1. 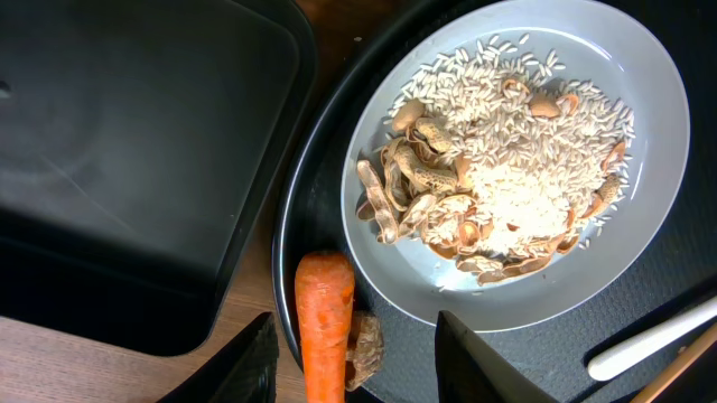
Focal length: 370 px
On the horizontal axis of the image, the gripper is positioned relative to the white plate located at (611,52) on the left.
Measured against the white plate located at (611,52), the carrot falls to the left in the image.
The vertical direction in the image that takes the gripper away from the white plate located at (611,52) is down.
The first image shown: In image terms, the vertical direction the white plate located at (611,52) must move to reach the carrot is down.
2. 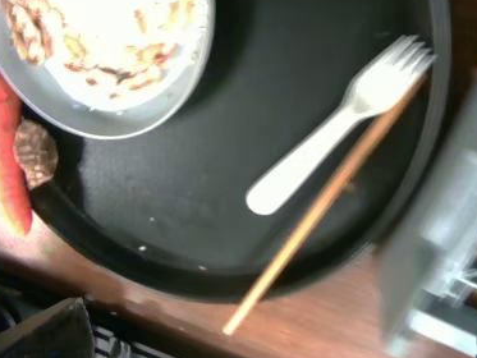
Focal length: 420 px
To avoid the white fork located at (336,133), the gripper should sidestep left.
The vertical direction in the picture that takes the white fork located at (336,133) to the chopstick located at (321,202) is down.
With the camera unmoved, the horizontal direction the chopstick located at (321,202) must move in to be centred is left.
